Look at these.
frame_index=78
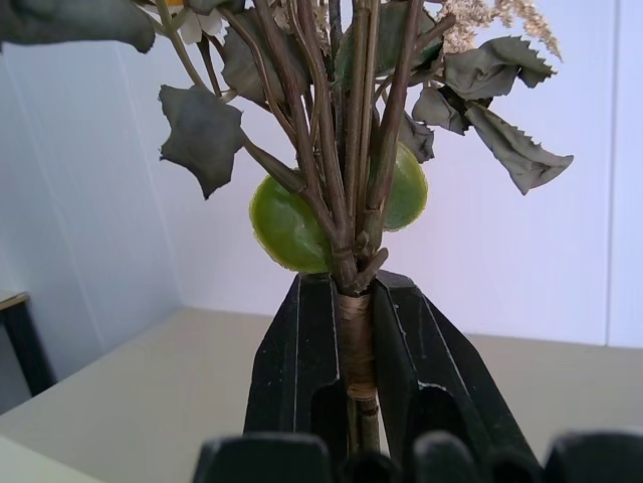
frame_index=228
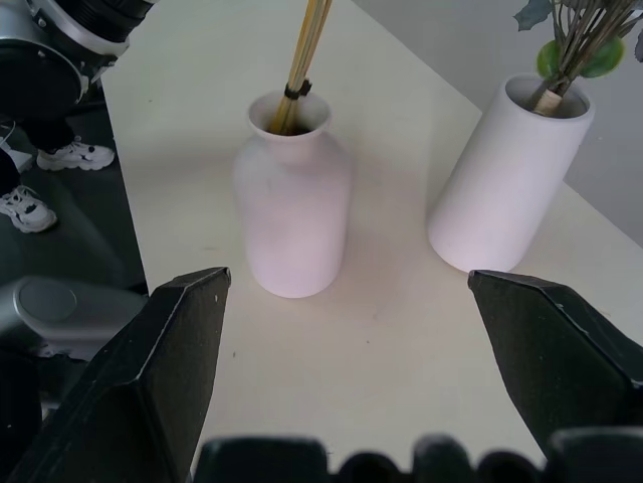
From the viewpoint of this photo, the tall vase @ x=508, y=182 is 25.3 centimeters away.
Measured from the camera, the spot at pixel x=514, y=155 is 24.1 centimeters away.
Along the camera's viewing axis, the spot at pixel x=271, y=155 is 21.7 centimeters out.
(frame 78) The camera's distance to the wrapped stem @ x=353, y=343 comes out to 9.0 centimeters.
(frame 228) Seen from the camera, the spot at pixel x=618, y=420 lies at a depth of 5.9 centimeters.
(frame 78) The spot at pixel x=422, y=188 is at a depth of 10.3 centimeters.
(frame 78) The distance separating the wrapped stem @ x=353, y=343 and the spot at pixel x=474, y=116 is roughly 6.8 centimeters.
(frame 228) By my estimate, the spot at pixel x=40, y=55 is 25.3 centimeters from the camera.
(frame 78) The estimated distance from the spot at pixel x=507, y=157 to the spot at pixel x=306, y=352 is 7.9 centimeters.
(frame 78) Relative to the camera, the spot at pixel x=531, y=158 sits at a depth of 10.3 centimeters.
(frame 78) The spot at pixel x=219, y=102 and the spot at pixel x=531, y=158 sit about 8.0 centimeters from each other.
